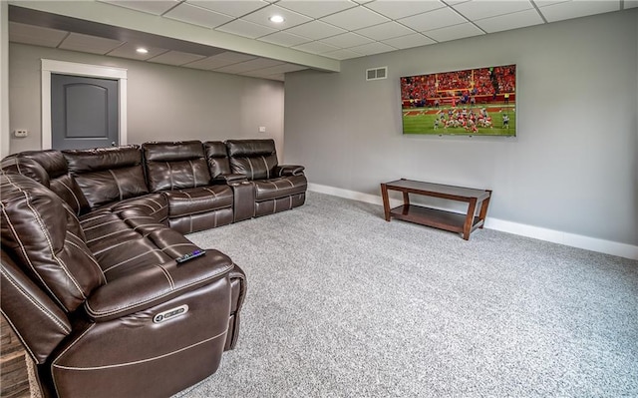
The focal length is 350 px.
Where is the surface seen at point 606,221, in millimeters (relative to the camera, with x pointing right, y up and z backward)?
(2981, -238, -3646)

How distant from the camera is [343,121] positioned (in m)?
6.05

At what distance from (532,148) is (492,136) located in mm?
462

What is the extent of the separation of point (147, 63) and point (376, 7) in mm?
4623

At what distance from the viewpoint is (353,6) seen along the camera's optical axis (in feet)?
11.1

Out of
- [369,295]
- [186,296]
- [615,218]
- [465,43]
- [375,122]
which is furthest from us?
[375,122]

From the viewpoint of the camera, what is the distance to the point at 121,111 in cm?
598

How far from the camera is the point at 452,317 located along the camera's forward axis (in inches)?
92.4

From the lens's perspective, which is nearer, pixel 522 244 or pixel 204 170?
pixel 522 244

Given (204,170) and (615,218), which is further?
(204,170)

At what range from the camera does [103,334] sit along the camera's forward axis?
1.29 metres

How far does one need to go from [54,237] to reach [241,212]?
314 centimetres

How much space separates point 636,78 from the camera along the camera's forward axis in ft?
11.0

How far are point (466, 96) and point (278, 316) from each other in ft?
11.8

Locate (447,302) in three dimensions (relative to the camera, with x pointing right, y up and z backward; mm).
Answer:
(929, -752, -2551)

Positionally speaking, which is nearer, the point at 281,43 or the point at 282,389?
the point at 282,389

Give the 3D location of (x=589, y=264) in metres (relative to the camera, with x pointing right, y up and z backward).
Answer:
(2.57, -0.62, -3.34)

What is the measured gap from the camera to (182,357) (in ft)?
5.05

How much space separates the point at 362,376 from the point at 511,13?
3.66 m

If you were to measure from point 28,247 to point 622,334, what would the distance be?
123 inches

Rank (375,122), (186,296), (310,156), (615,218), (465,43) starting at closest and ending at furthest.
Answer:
(186,296)
(615,218)
(465,43)
(375,122)
(310,156)

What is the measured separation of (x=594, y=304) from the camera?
2.57 metres

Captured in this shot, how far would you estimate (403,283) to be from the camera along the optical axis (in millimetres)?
2842
